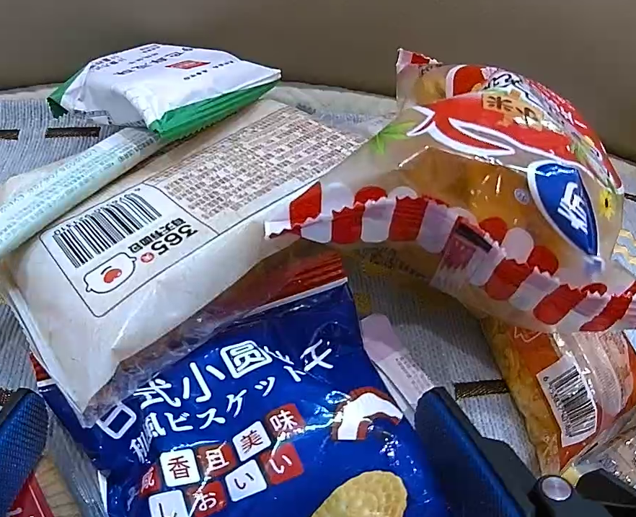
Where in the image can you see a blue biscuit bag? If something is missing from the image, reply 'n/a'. (285, 516)
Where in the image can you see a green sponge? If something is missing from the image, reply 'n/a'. n/a
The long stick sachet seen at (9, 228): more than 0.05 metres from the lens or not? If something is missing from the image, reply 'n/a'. Yes
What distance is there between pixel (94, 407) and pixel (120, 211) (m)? ~0.056 metres
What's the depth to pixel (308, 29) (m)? About 0.202 metres from the camera.
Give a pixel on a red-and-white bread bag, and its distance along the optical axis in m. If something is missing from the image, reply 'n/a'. (479, 199), 0.109 metres
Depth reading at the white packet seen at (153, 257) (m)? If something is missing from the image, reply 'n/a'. The white packet seen at (153, 257) sits about 0.108 metres away.
